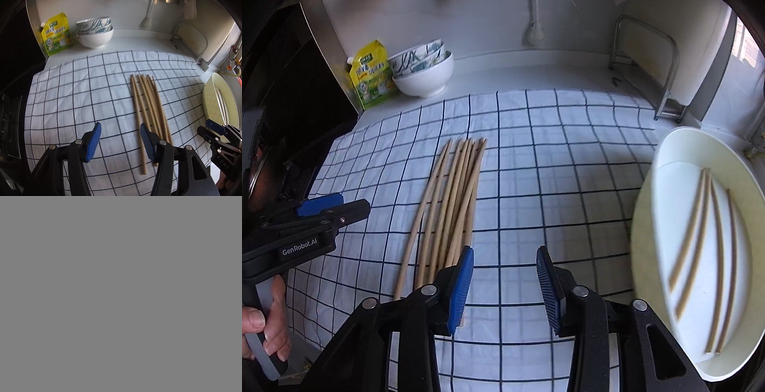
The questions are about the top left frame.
How far apart are the white checked cloth at x=68, y=98 and the yellow-green pouch at x=57, y=34 in real space, point to point?
(A) 29.1 cm (B) 140.4 cm (C) 63.9 cm (D) 13.2 cm
-> A
Determine the distance from pixel x=185, y=138 to pixel x=185, y=46.
(A) 32.2 cm (B) 50.3 cm
-> B
camera to pixel x=164, y=122 distance pls
(A) 18.9 cm (B) 3.1 cm (C) 10.4 cm (D) 5.7 cm
-> A
Estimate the real-world distance between pixel x=195, y=117 and pixel x=164, y=122.
(A) 12.9 cm (B) 20.2 cm
-> A
What is the distance between the camera and pixel x=86, y=85?
(A) 48.6 cm (B) 22.6 cm
-> B
